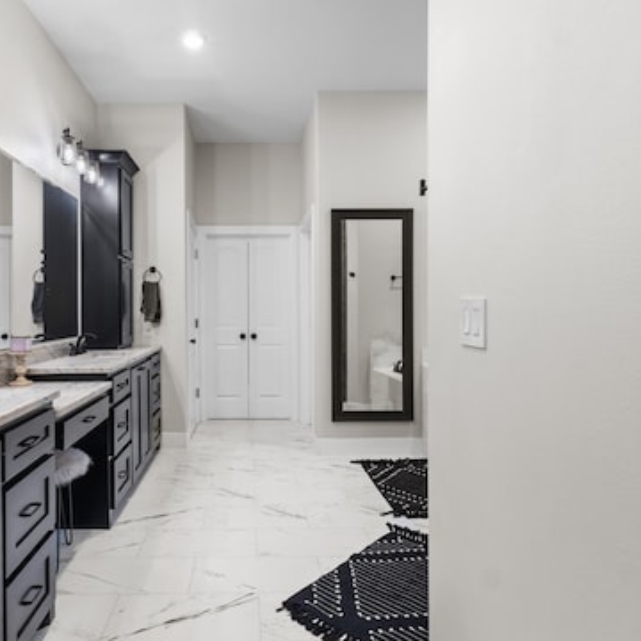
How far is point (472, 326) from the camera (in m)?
1.241
